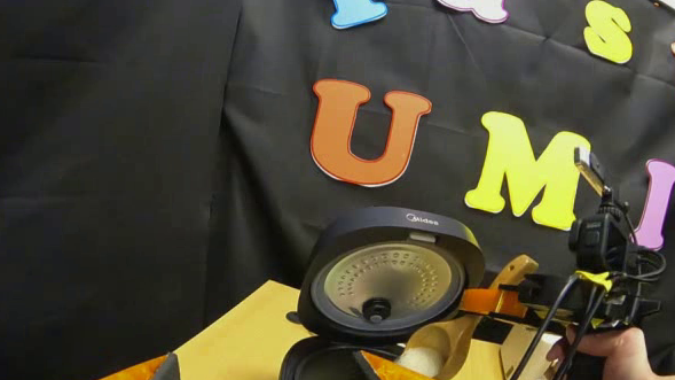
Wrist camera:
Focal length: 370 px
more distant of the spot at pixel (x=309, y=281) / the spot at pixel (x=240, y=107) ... The spot at pixel (x=240, y=107).
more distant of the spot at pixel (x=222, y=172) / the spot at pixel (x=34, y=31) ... The spot at pixel (x=222, y=172).
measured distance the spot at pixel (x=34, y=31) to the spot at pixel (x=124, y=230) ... 565 mm.
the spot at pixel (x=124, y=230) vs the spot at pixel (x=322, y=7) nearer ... The spot at pixel (x=124, y=230).
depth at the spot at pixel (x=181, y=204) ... 909 mm.
